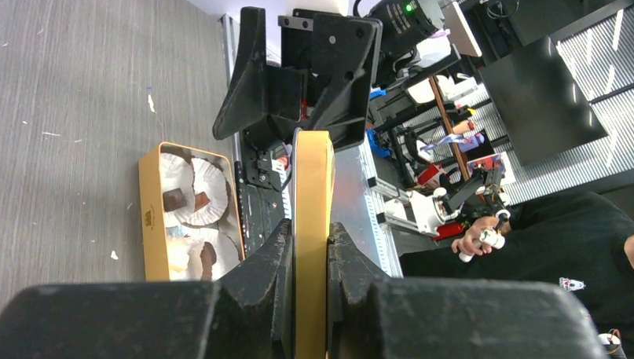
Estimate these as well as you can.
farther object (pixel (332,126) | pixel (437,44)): pixel (437,44)
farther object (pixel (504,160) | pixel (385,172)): pixel (385,172)
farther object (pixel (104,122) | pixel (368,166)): pixel (368,166)
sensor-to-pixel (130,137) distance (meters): 0.456
